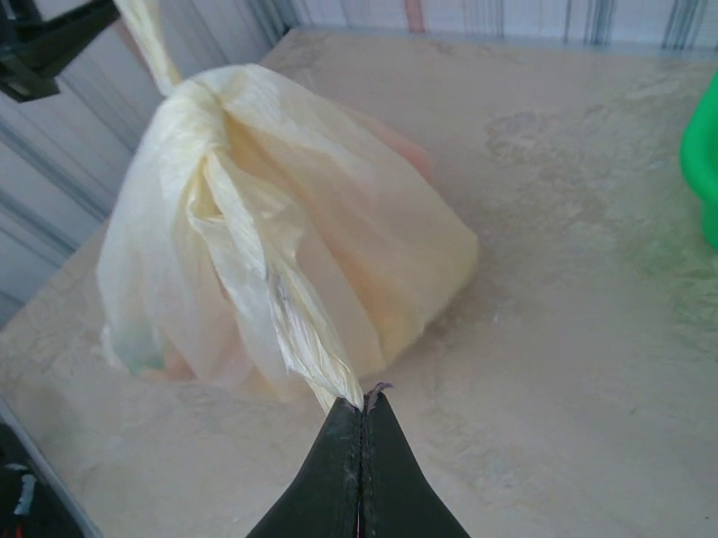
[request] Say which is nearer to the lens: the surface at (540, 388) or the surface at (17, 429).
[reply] surface at (540, 388)
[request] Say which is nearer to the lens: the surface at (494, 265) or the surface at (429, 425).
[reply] surface at (429, 425)
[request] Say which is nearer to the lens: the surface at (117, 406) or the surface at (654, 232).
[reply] surface at (654, 232)
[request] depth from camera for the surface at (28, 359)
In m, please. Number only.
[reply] 0.536
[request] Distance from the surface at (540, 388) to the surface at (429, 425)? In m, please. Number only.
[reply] 0.091
